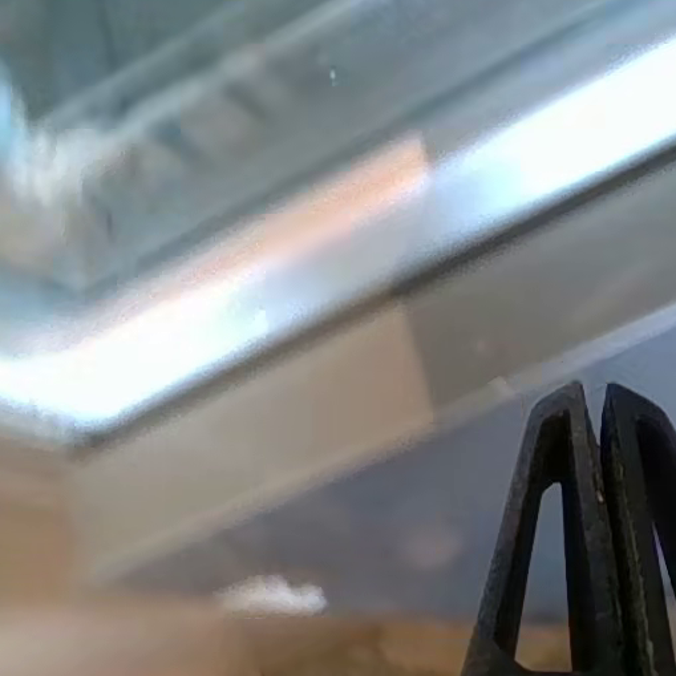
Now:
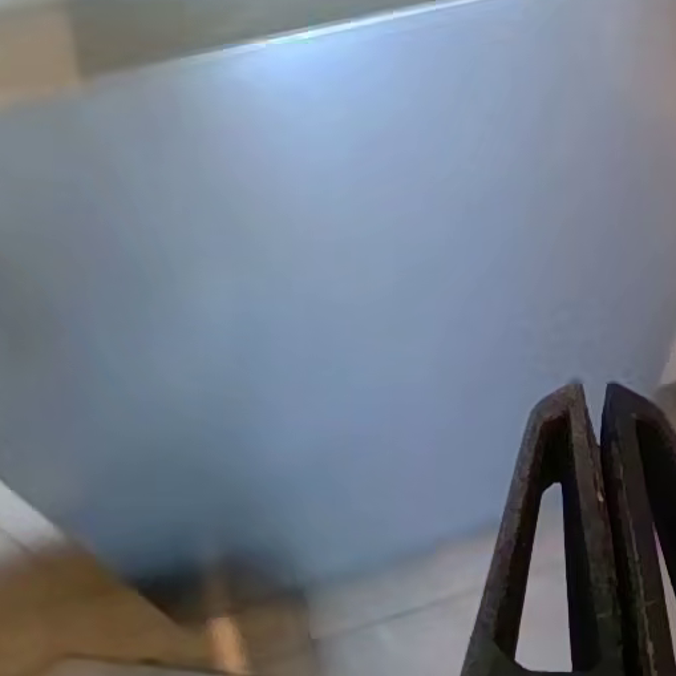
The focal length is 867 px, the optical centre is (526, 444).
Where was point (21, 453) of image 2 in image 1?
[414, 599]
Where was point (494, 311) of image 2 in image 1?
out of view
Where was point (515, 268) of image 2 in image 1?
out of view
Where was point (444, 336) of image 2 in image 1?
out of view
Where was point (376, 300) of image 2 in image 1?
out of view
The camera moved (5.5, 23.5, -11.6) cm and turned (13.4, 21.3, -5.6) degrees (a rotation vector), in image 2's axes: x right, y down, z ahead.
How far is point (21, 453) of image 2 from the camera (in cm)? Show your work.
Same point in image 1: (414, 599)
Lens distortion: small
With the camera's turn undone = (414, 599) rotated by (-13.4, -21.3, 5.6) degrees = (-4, 830)
Disparity in y = 830 - 453 = 377 px
Pixels from centre = 830 - 444 = 386 px
Depth = (focal length * move down - pixels from centre * move ahead) / disparity = (867 * 23.5 - 386 * (-11.6)) / 377 = (20374.5 - (-4477.6)) / 377 = 24852.1 / 377 = 65.9 cm
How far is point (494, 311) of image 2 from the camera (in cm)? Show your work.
Same point in image 1: out of view, so can't triangulate
Estimated depth ≈ 74.1 cm
